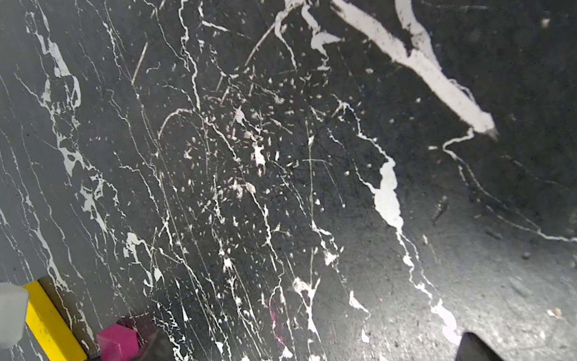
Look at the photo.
Is the separation between the surface at (128, 204) and the camera under 20 inches? (yes/no)
yes

Determine the distance from the surface at (117, 193) to the surface at (544, 23). Round it. Answer in a sentence.
A string stretched from the surface at (117, 193) to the surface at (544, 23) would measure 10 inches.

Looking at this photo, what's the depth of the surface at (276, 25)? Round it. Answer in a sentence.
In camera coordinates, the surface at (276, 25) has a depth of 6 inches.

So how far away from us is the surface at (117, 193) in this picture? Round it. Answer in a sentence.
Looking through the camera, the surface at (117, 193) is about 10 inches away.

quick q: the surface at (361, 230) under 11 inches from the cam? (yes/no)
yes

